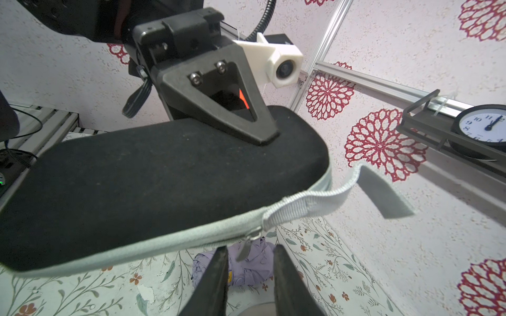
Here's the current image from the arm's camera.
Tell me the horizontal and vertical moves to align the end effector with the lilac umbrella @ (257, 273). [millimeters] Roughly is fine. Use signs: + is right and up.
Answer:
[+11, -222]
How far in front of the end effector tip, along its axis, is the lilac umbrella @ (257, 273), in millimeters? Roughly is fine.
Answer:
128
